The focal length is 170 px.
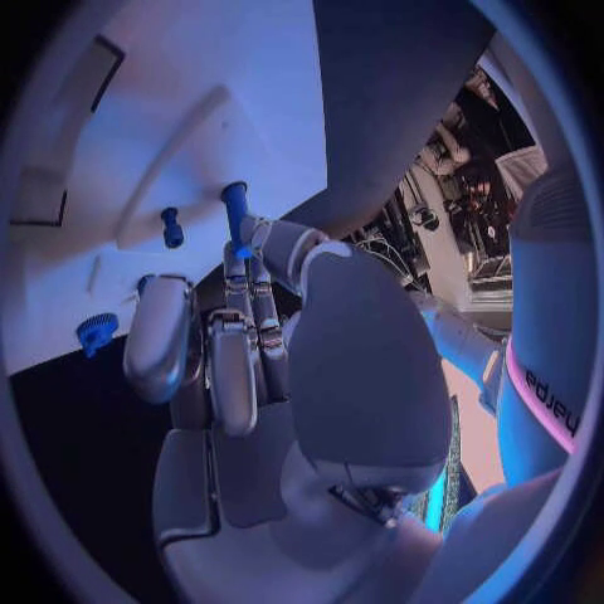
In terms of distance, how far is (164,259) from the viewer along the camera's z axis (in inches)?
5.32

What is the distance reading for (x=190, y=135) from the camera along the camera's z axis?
62mm

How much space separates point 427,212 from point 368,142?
4.711 feet

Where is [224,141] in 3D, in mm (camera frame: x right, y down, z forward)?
(-45, -78, 80)

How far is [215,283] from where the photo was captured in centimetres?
31.3

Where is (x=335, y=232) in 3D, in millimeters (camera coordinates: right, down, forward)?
(105, -156, 457)

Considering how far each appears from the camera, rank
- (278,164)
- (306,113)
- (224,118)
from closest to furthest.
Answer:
(224,118) < (306,113) < (278,164)

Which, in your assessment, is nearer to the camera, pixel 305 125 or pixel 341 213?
pixel 305 125

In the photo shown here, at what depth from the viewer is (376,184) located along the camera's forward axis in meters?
0.274

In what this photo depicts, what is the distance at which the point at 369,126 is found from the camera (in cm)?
12.5

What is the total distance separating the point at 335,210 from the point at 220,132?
270mm

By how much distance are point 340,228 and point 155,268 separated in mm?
431

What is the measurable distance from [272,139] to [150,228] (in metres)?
0.103

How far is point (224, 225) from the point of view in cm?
15.8

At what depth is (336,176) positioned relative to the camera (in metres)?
0.194

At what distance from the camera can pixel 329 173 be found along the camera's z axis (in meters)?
0.178

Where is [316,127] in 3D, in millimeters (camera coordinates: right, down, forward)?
(14, -110, 107)

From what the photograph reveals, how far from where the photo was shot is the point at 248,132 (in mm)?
85

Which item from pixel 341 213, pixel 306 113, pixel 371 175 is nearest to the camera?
pixel 306 113

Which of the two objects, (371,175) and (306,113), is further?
(371,175)

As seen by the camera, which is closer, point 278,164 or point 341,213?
point 278,164

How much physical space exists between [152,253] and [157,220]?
41 millimetres
